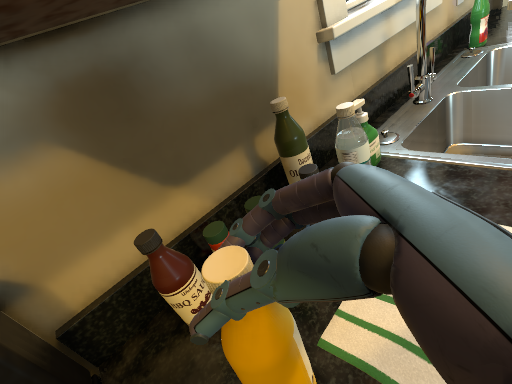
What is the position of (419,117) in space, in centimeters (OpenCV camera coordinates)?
(47.0, -21.4, 75.0)

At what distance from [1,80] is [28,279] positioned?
0.27m

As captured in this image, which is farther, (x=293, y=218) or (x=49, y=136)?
(x=49, y=136)

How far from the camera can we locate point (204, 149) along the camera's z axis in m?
0.51

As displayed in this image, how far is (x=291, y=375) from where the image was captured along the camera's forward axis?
0.19 metres

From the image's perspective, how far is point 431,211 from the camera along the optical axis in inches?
3.00

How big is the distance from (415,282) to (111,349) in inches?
21.69

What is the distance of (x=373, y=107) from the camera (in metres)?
0.82

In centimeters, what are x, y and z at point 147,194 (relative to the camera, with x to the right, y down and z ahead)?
(-19.2, 0.4, 46.2)

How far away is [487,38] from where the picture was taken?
1.08m

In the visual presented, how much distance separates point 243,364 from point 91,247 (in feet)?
1.18

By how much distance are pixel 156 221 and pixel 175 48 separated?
303mm

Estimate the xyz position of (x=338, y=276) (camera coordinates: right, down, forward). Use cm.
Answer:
(2.7, 2.8, 8.6)

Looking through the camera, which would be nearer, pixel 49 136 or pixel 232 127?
pixel 49 136

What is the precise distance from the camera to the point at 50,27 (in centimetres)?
32.7

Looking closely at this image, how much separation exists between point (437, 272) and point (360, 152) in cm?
47.4

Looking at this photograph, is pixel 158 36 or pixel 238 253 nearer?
pixel 238 253

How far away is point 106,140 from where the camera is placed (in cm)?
40.5

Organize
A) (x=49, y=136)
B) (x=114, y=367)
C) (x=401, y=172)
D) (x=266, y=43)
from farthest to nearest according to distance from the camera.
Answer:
(x=401, y=172)
(x=266, y=43)
(x=114, y=367)
(x=49, y=136)

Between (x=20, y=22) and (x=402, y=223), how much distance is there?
1.291ft

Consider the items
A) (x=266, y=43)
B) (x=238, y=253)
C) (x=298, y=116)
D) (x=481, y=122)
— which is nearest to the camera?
(x=238, y=253)

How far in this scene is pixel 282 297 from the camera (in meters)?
0.11

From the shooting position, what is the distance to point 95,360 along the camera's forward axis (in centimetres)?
44.4
